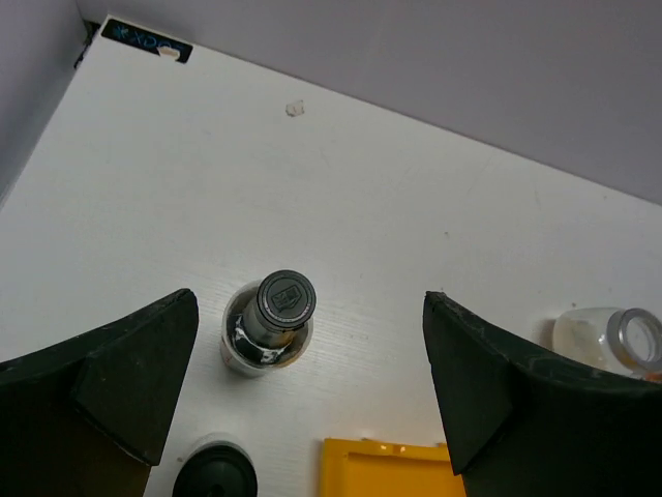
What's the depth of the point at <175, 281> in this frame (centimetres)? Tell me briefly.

That's 44.1 cm.

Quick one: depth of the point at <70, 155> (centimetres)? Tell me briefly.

The point at <70, 155> sits about 45.9 cm away.

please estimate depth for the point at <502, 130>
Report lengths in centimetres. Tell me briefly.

The point at <502, 130> sits about 58.9 cm away.

